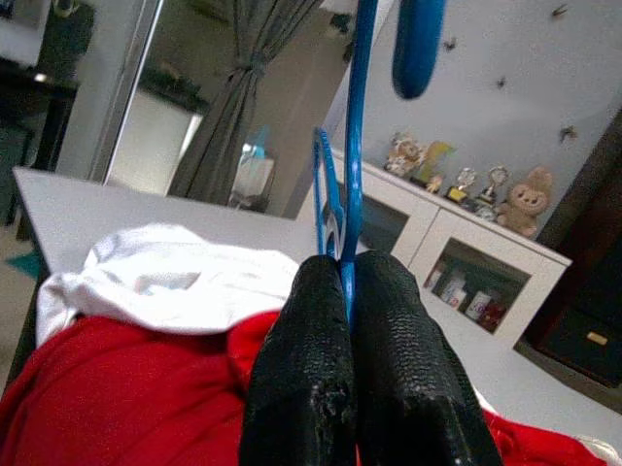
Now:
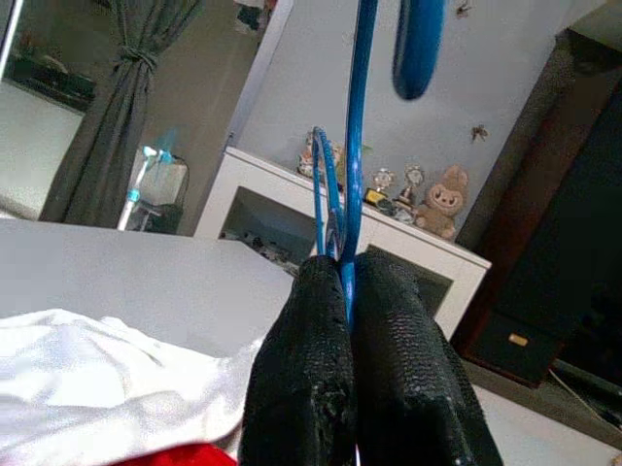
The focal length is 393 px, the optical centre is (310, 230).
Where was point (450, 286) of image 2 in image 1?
[527, 281]
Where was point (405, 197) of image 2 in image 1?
[487, 195]
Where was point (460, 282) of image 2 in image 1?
[538, 277]
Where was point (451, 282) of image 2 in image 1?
[529, 277]
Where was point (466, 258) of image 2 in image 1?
[545, 255]
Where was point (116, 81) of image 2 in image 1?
[230, 88]
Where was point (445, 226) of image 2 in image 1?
[526, 224]
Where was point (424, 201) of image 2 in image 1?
[506, 200]
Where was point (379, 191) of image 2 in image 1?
[461, 189]
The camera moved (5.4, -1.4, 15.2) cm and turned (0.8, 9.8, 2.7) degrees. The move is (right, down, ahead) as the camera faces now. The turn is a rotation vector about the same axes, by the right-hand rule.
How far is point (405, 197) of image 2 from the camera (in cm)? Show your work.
Same point in image 1: (487, 195)
Lens distortion: small
Corrected for the turn = (487, 195) rotated by (-0.8, -9.8, -2.7) degrees = (410, 196)
Shift in x = 410 - 405 = 5 px, too small to triangulate
Depth by eye ≈ 134.6 cm
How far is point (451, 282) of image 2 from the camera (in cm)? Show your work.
Same point in image 1: (529, 277)
Lens distortion: small
Corrected for the turn = (529, 277) rotated by (-0.8, -9.8, -2.7) degrees = (450, 271)
Shift in y = 271 - 282 = -11 px
Pixels from centre = 271 - 230 = 41 px
Depth = (focal length * move down - pixels from centre * move ahead) / shift = (393 * (-1.4) - 41 * 15.2) / (-11) = (-550.2 - 623.2) / (-11) = -1173.4 / (-11) = 106.7 cm
